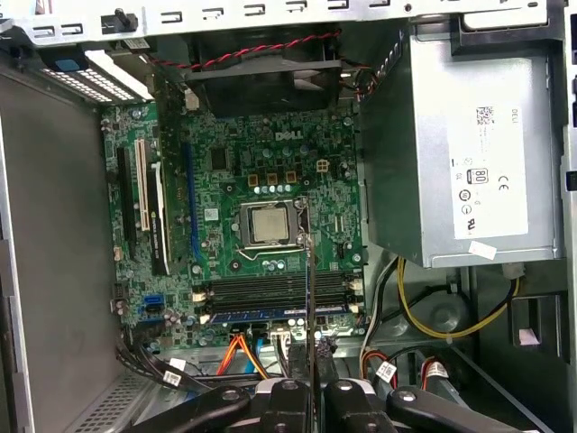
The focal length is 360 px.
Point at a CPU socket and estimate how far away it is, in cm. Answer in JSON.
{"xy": [271, 225], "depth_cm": 34.2}
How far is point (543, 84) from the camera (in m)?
0.200
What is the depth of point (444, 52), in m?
0.200
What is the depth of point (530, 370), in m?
0.252
